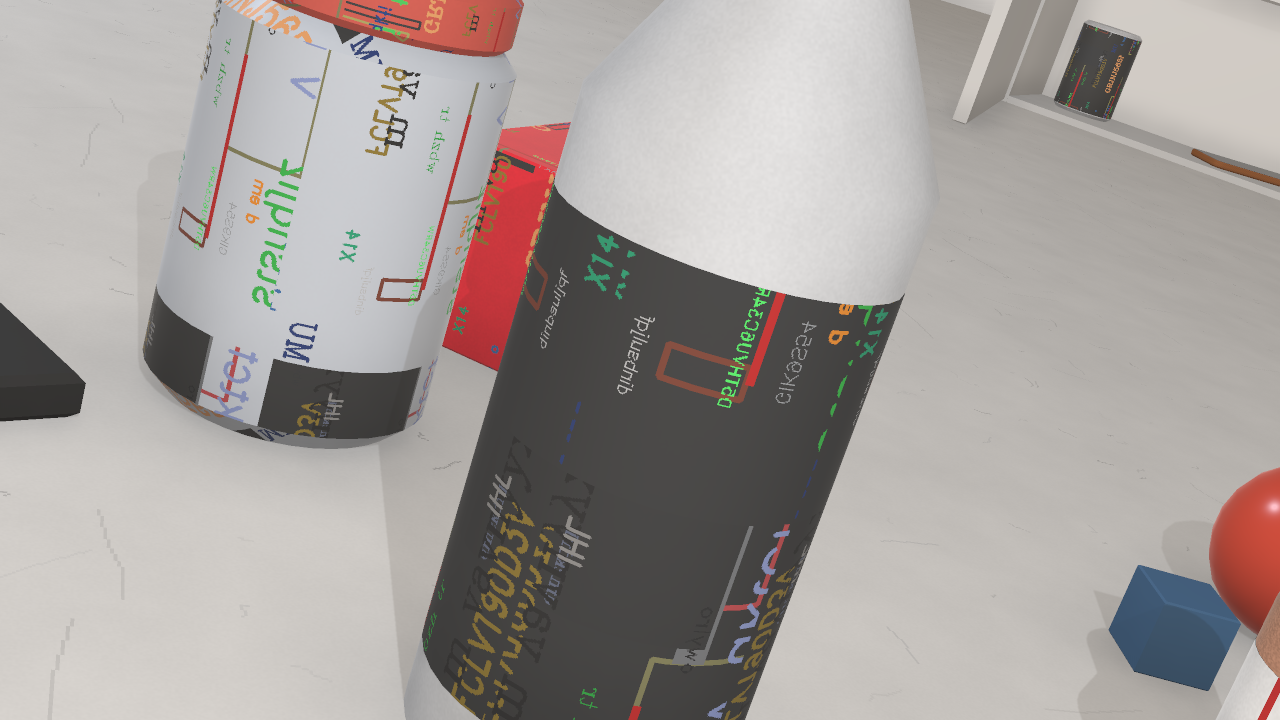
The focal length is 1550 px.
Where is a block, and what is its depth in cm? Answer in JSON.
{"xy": [1173, 628], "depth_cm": 41.9}
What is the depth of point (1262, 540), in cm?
45.5
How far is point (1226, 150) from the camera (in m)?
1.951
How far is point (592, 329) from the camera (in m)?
0.258
